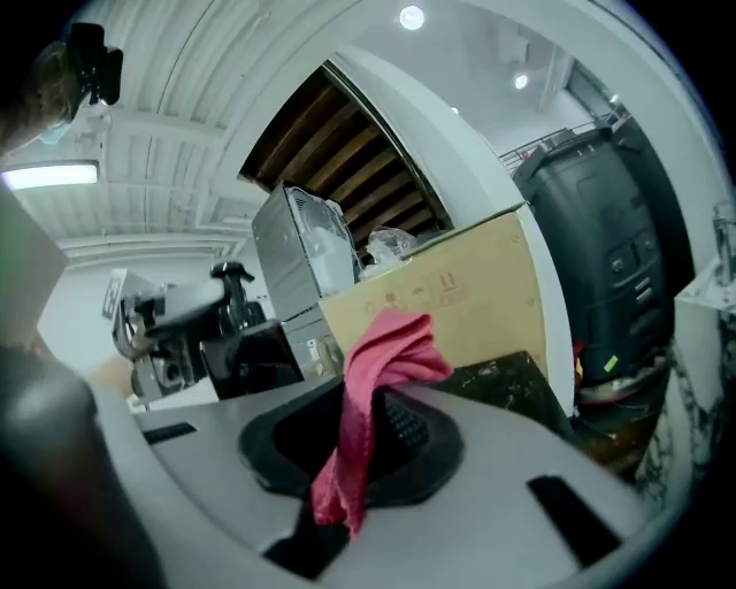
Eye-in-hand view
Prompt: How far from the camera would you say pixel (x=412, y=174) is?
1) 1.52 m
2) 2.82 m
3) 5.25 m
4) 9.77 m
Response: 1

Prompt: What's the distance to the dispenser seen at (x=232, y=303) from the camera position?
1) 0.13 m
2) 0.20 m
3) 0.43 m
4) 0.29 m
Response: 1

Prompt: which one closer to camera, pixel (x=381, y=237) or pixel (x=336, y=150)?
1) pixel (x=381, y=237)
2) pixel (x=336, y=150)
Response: 1

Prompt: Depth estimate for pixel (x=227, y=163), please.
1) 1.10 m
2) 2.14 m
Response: 1

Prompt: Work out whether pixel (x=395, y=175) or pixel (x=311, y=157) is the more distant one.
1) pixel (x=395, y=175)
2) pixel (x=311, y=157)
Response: 1

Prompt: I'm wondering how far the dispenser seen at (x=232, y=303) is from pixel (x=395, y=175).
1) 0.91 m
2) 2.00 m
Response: 2

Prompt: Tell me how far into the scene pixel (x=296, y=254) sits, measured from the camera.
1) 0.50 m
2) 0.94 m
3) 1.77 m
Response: 2

